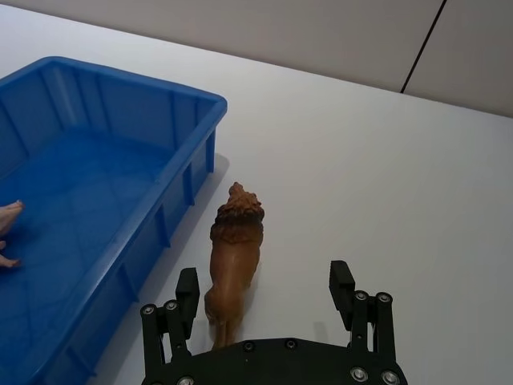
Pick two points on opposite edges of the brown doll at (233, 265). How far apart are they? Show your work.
Actual span ~ 2.9 cm
Edges: (210, 263), (257, 267)
Span in pixels = sqrt((257 - 210)**2 + (267 - 263)**2) = 47 px
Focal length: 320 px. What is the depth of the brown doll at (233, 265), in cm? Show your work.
Distance from the camera = focal length * actual span / span in pixels = 320 * 2.9 / 47 = 19.7 cm
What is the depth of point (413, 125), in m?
0.42
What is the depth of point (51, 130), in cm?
30.6
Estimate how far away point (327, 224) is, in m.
0.29
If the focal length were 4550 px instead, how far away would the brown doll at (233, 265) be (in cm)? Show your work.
Distance from the camera = focal length * actual span / span in pixels = 4550 * 2.9 / 47 = 280.7 cm
